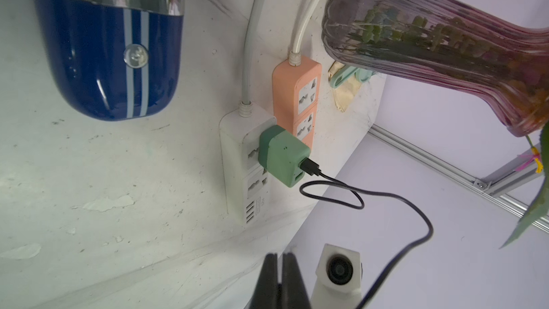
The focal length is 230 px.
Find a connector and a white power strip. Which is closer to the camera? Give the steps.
Connector: pixel (283, 152), depth ~ 21.2 cm
White power strip: pixel (247, 180), depth ~ 24.7 cm
Comparison: 21.2 < 24.7
Closer: connector
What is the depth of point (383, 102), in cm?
73.1
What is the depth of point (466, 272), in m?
0.624
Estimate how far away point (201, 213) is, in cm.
26.5
